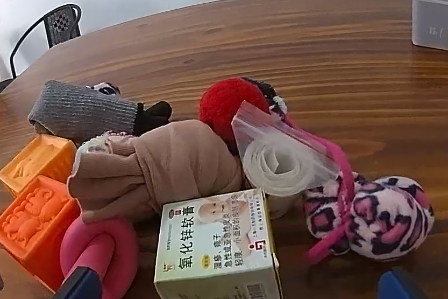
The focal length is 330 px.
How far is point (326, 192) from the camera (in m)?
0.162
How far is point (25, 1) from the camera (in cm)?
187.0
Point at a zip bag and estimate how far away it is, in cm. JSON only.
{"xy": [278, 157], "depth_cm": 16.4}
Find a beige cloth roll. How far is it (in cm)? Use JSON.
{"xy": [149, 173], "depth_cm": 14.8}
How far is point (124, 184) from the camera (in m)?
0.147
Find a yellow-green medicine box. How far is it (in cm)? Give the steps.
Location: (219, 256)
Opposite edges: (155, 265), (275, 248)
Size in pixels = √((275 - 155)² + (265 - 248)²) = 121 px
Real size ≈ 5.0 cm
Depth = focal length × real size / size in pixels = 330 × 5.0 / 121 = 13.6 cm
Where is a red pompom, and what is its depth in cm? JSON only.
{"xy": [232, 100], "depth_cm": 16.9}
